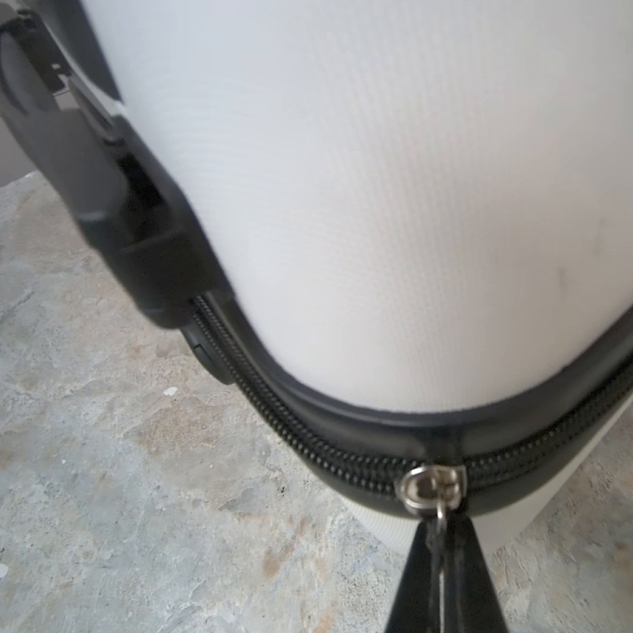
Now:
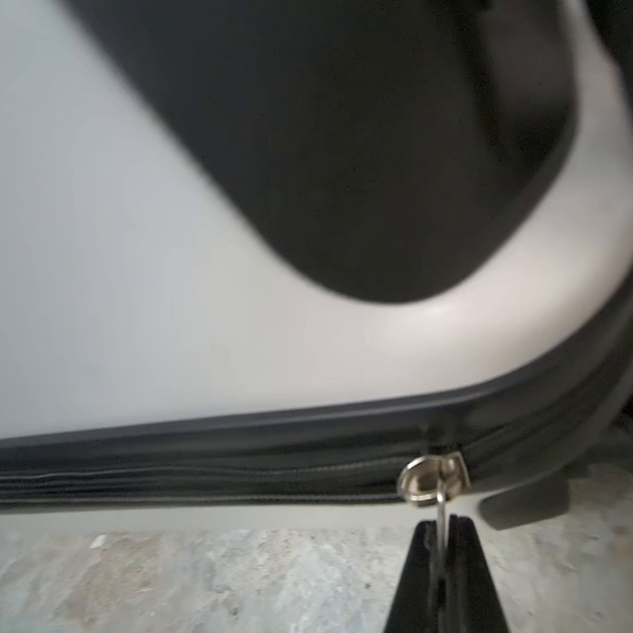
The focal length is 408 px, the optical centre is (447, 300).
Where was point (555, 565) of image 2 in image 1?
[559, 552]
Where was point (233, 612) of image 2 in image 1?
[281, 489]
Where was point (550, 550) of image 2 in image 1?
[558, 539]
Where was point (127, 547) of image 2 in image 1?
[195, 405]
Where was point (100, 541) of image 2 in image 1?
[172, 391]
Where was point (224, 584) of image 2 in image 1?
[276, 465]
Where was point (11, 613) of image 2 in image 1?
[86, 421]
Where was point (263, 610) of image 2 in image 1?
[306, 498]
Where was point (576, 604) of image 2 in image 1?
[570, 587]
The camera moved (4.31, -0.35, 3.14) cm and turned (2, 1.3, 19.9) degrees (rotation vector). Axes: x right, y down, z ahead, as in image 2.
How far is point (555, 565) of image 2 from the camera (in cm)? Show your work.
Match in image 1: (559, 552)
Lens distortion: small, but non-square pixels can throw off triangulation
Estimated depth ≈ 16.2 cm
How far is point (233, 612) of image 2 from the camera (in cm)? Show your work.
Match in image 1: (281, 489)
Lens distortion: small, but non-square pixels can throw off triangulation
Estimated depth ≈ 19.2 cm
